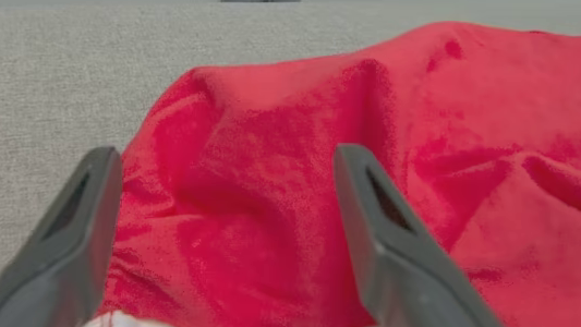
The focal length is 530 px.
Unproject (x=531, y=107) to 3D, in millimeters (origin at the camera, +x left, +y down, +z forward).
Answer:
(-74, -17, 171)

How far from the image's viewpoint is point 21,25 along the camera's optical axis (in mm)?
296

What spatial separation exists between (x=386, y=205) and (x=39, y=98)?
0.206 meters

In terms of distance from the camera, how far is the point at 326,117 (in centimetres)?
14.8

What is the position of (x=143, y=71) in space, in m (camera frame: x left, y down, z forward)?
(0.077, -0.048, 0.275)

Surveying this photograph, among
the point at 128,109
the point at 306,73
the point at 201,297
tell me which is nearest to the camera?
the point at 201,297

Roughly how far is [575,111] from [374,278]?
11.8cm

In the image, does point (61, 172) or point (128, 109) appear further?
point (128, 109)

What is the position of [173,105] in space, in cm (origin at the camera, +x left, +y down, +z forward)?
(3.9, -2.0, 17.7)

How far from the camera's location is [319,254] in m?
0.145

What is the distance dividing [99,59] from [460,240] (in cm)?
21.5

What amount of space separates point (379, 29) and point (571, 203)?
0.242 m

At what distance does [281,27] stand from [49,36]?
144mm

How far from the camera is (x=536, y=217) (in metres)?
0.138

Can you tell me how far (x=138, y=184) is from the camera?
6.29 inches

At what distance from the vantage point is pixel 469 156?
0.492ft

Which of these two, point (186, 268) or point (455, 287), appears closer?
point (455, 287)

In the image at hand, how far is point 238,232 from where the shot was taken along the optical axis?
6.04 inches

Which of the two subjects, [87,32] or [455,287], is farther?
[87,32]

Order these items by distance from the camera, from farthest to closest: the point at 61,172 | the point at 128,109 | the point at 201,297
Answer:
the point at 128,109 > the point at 61,172 > the point at 201,297

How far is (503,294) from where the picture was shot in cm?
13.4

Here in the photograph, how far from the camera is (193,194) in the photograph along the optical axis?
159 millimetres
